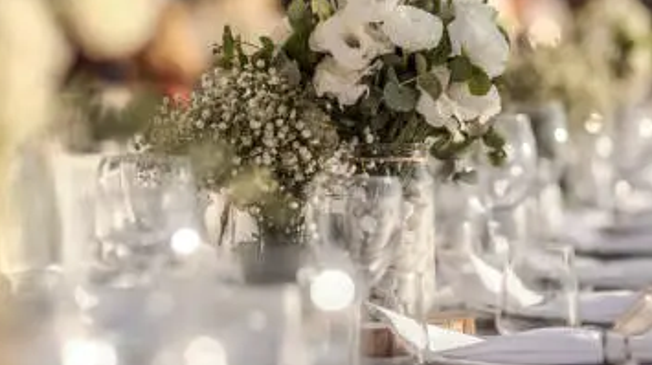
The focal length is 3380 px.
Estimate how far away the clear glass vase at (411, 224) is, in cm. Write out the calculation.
Edge pixels: (391, 144), (413, 315)
Real size ≈ 14.7 cm
Size in pixels = √((413 − 391)² + (315 − 144)²) = 172 px
Depth = focal length × real size ÷ size in pixels = 3380 × 14.7 ÷ 172 = 288.9 cm
